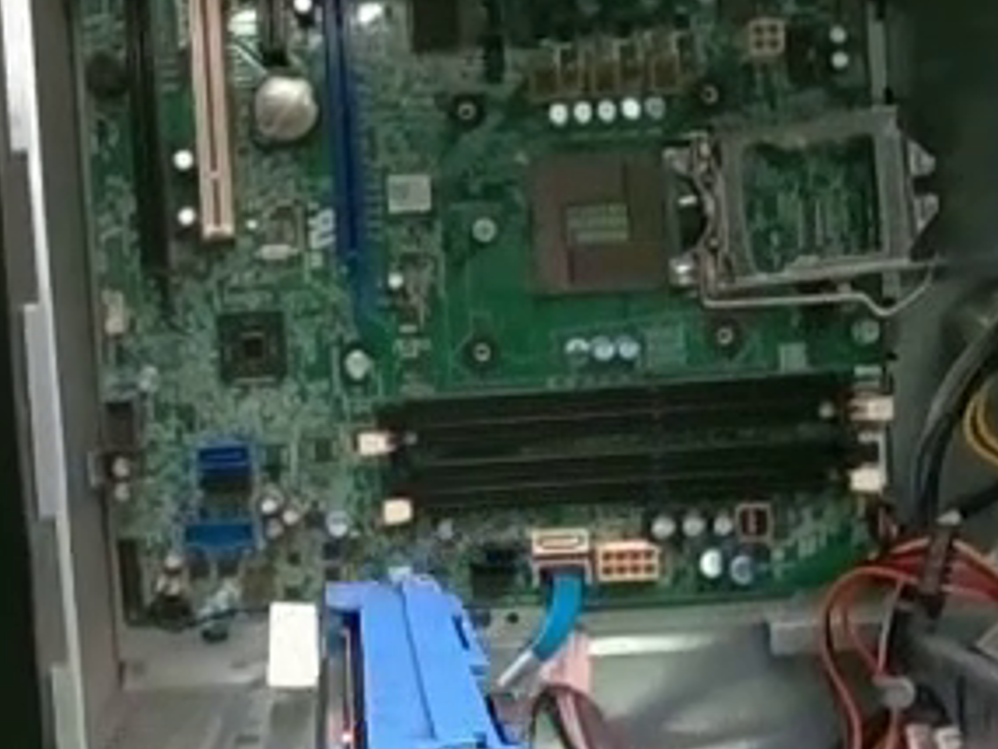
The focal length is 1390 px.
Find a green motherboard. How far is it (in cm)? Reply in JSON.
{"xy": [488, 208], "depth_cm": 43.0}
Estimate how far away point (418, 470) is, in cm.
42.9
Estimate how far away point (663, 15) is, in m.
0.425
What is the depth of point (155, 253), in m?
0.432
